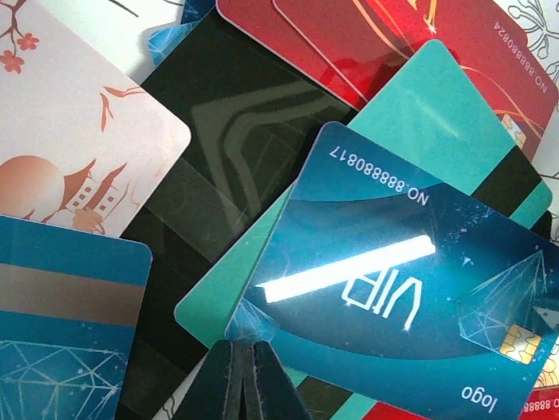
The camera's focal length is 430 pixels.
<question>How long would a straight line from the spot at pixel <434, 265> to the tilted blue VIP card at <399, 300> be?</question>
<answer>12 mm</answer>
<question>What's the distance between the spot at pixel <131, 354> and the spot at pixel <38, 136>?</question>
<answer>47 mm</answer>
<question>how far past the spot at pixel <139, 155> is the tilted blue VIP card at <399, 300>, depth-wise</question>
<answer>21 mm</answer>
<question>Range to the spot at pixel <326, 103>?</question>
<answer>101 mm</answer>
